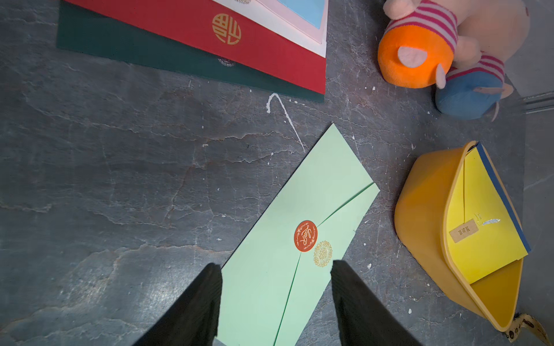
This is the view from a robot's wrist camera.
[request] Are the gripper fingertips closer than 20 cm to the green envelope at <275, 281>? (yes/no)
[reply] yes
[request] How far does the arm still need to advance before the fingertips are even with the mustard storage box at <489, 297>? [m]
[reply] 0.11 m
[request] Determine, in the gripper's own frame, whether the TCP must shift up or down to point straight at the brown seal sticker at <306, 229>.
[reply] down
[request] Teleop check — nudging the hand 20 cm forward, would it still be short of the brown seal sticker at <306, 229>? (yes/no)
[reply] no
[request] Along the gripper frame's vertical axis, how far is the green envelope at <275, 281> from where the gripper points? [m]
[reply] 0.09 m down
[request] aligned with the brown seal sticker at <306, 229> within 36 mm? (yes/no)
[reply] no
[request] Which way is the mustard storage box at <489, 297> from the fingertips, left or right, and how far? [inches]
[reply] 13 in right
